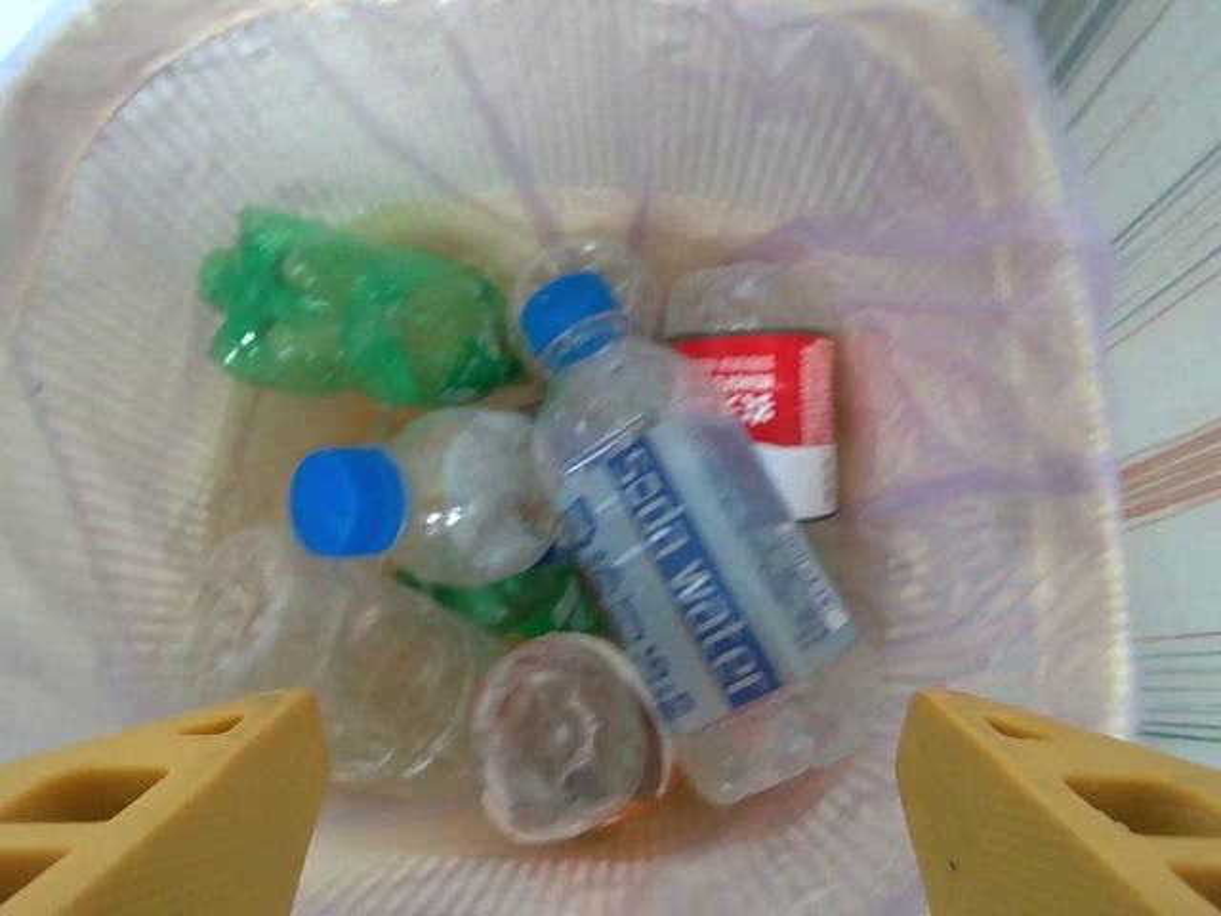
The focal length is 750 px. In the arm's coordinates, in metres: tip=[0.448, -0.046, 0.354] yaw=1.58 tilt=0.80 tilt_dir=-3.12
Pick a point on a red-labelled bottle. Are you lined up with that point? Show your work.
Red-labelled bottle: at (773, 409)
Spot straight below the gripper: (617, 720)
Error right in the image: about 0.050 m
Error up in the image: about 0.095 m
Image right, in the arm's axes = (cos(yaw), sin(yaw)) = (cos(1.58), sin(1.58)) = (-0.009, 1.000)
Image up, in the arm's axes = (-sin(yaw), cos(yaw)) = (-1.000, -0.009)
Move = error right * image right + error up * image up = 0.050 * (-0.009, 1.000) + 0.095 * (-1.000, -0.009) = (-0.095, 0.049) m
Target = tip + move = (0.448, -0.046) + (-0.095, 0.049) = (0.353, 0.003) m
Distance to move = sqrt((-0.095)^2 + 0.049^2) = 0.107 m
Lined up (within 0.02 m)? 0.107 >= 0.02, so no
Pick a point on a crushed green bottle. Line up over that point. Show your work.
Crushed green bottle: at (346, 315)
Spot straight below the gripper: (617, 720)
Error right in the image: about -0.089 m
Error up in the image: about 0.124 m
Image right, in the arm's axes = (cos(yaw), sin(yaw)) = (cos(1.58), sin(1.58)) = (-0.009, 1.000)
Image up, in the arm's axes = (-sin(yaw), cos(yaw)) = (-1.000, -0.009)
Move = error right * image right + error up * image up = -0.089 * (-0.009, 1.000) + 0.124 * (-1.000, -0.009) = (-0.123, -0.090) m
Target = tip + move = (0.448, -0.046) + (-0.123, -0.090) = (0.325, -0.136) m
Distance to move = sqrt((-0.123)^2 + (-0.090)^2) = 0.152 m
Already lined up (within 0.02 m)? 0.152 >= 0.02, so no
